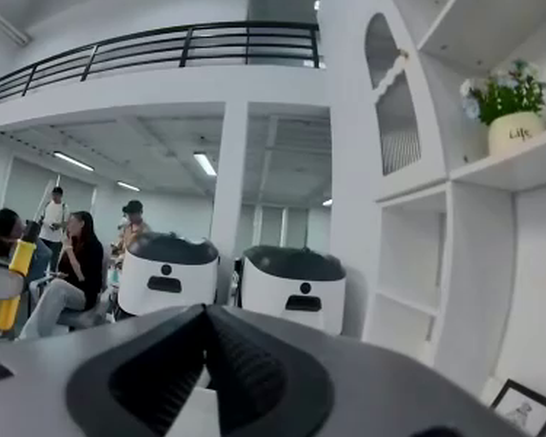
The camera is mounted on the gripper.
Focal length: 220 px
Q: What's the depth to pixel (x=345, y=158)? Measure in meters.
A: 1.63
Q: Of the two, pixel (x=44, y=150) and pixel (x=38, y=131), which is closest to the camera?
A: pixel (x=38, y=131)
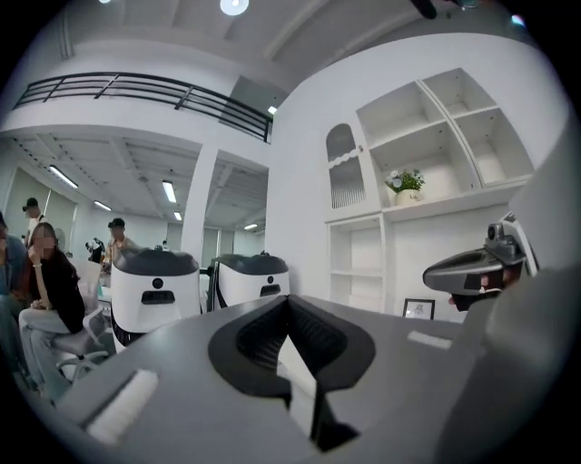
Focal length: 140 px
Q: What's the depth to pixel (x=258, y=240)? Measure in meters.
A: 6.11
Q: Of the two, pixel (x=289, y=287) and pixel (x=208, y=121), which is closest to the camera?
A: pixel (x=289, y=287)
